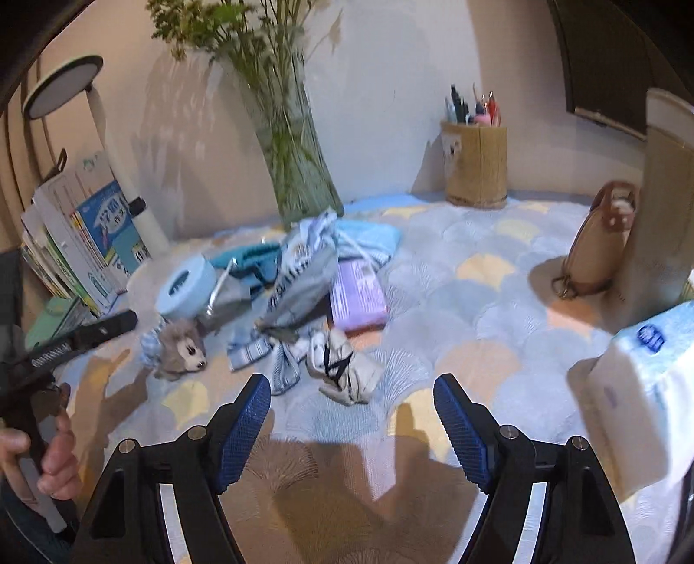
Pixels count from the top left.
How far from the camera would you say the purple tissue pack is? A rough figure will do. Tell me briefly. Roughly 8 inches from the viewpoint.
Please identify which of the printed grey cloth and the pen holder is nearest the camera. Answer in a sentence. I'd say the printed grey cloth.
I'd like to know which is nearer the camera: the teal towel or the grey plush animal. Tell me briefly. The grey plush animal.
please estimate depth for the white paper roll
A rough figure will do. Tell me briefly. Approximately 8 inches.
